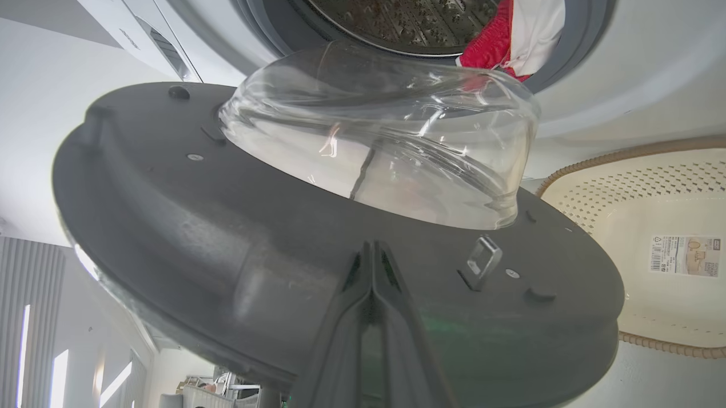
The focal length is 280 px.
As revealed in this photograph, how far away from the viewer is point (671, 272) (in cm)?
38.4

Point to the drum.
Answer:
(409,21)

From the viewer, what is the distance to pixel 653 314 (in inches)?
14.07

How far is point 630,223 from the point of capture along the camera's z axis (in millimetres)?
395

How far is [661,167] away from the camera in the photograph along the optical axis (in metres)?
0.362

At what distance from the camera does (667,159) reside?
0.351 meters

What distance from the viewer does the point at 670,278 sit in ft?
1.254

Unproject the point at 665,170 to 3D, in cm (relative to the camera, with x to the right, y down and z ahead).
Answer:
(40.1, -4.6, 36.2)

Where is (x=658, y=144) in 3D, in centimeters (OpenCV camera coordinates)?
(38.2, -7.8, 35.6)

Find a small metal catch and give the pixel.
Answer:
[483, 260]

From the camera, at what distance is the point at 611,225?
413 mm

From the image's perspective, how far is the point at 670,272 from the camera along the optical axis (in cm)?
38.4

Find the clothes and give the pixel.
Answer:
(495,44)
